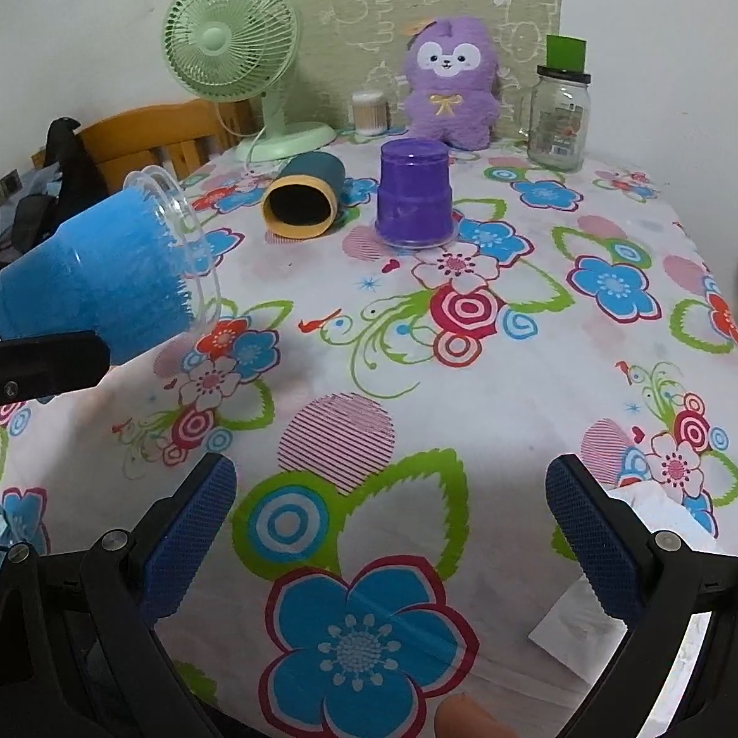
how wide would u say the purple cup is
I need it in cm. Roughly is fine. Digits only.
6
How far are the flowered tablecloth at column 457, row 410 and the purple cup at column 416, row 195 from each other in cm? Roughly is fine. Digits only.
17
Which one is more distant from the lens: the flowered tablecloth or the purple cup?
purple cup
